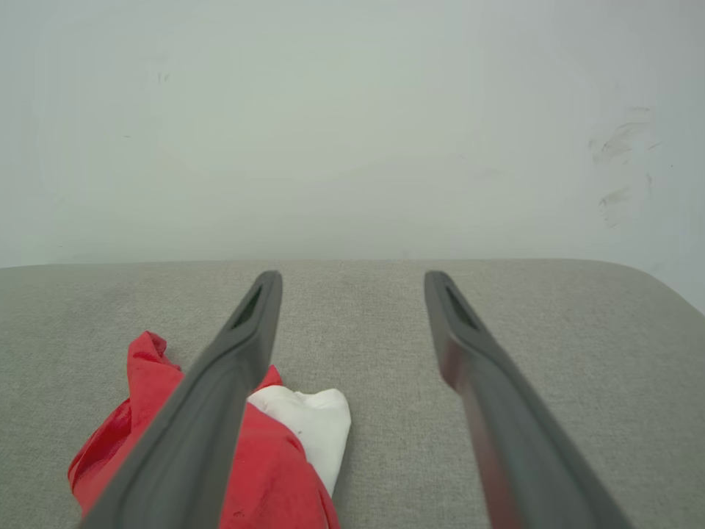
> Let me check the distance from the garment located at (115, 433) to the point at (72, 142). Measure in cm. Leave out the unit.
64.3
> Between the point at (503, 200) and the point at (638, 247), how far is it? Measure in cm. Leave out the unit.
27.0
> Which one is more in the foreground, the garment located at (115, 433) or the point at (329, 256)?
garment located at (115, 433)
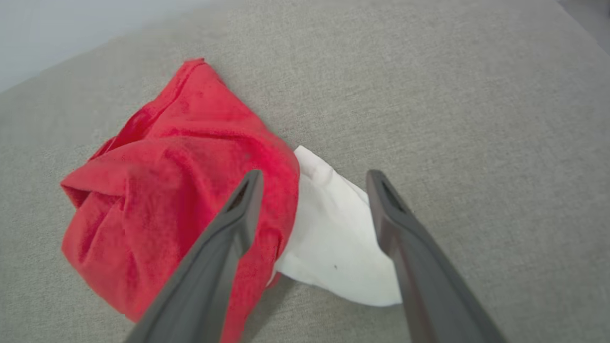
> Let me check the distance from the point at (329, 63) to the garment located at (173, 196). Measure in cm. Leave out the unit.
17.4
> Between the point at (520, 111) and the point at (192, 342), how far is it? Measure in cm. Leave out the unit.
23.7
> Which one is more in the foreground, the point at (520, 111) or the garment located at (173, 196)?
garment located at (173, 196)
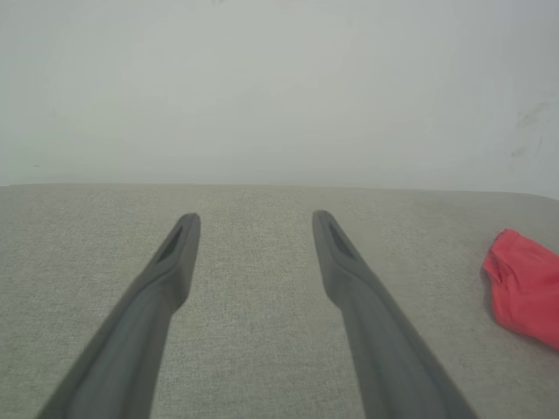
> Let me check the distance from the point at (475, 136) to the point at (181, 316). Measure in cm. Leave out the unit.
75.2
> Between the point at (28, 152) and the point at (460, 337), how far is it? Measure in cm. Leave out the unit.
76.5
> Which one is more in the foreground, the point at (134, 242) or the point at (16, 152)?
point at (134, 242)
